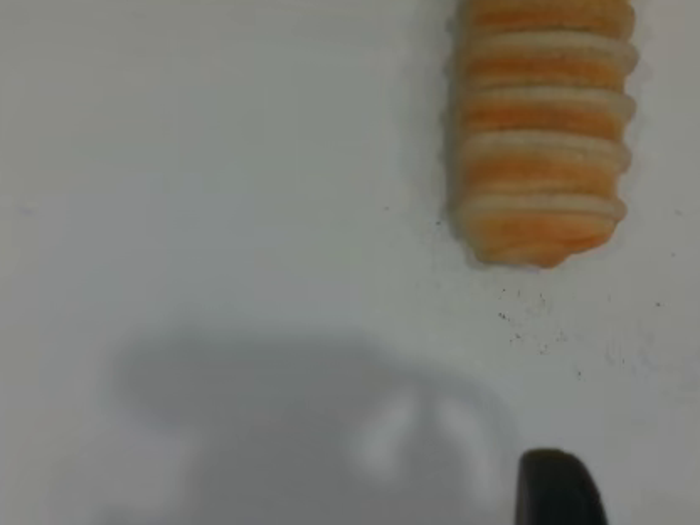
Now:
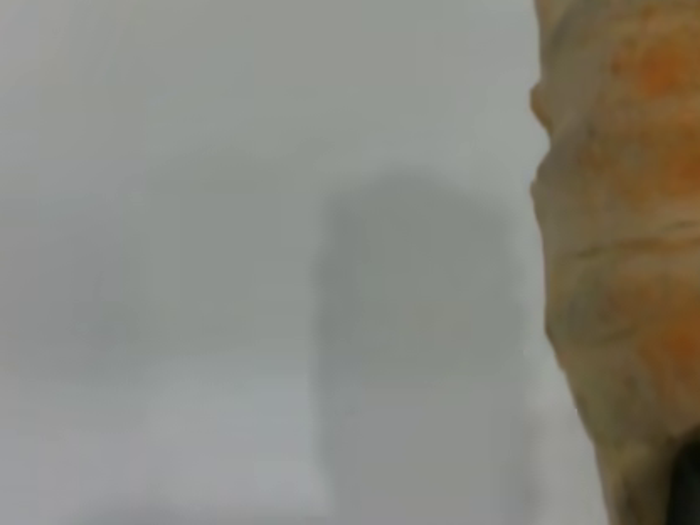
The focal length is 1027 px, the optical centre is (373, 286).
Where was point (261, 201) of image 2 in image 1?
out of view
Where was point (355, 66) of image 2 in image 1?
out of view
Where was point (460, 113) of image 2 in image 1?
out of view
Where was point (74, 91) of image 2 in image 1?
out of view
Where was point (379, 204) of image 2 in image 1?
out of view
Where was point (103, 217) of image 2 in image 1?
out of view
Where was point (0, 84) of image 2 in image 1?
out of view
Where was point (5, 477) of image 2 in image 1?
out of view
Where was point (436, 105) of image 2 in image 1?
out of view
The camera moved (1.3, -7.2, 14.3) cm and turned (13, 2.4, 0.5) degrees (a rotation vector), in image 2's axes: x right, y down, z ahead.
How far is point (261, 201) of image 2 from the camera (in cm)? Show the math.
Match in image 1: out of view, so can't triangulate
Estimated depth: about 27.9 cm
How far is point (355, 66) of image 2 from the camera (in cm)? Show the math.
Match in image 1: out of view, so can't triangulate
Estimated depth: about 30.2 cm
